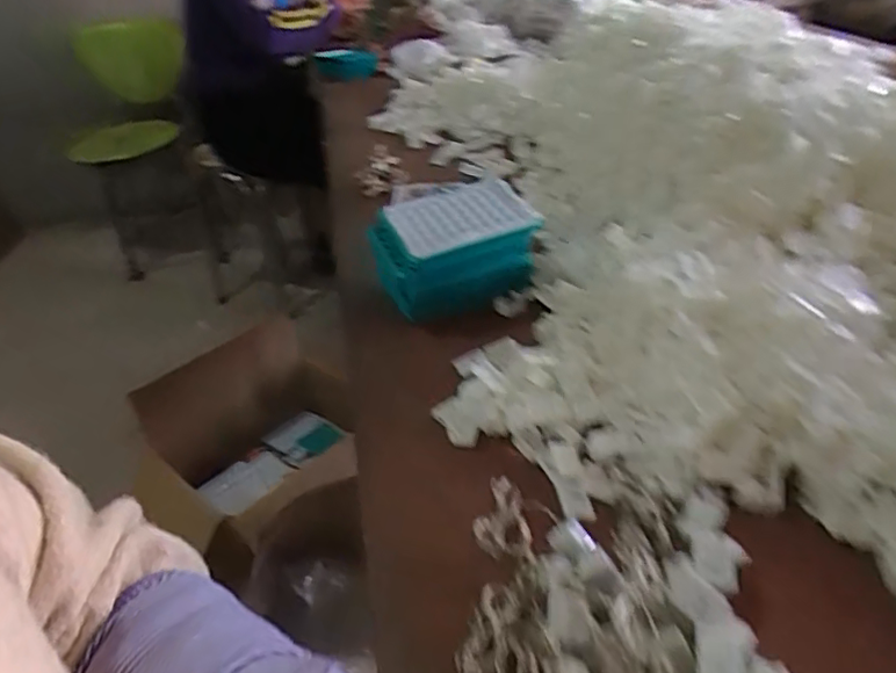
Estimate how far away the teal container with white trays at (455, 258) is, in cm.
63.7
